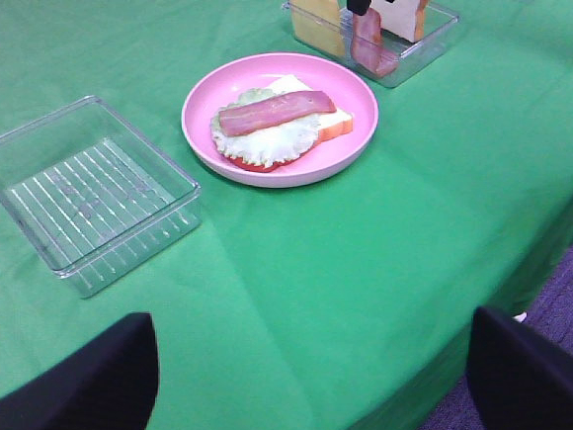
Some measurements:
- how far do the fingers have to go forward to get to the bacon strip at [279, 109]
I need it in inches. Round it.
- approx. 17 inches
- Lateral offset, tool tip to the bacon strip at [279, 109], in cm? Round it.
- 3 centimeters to the left
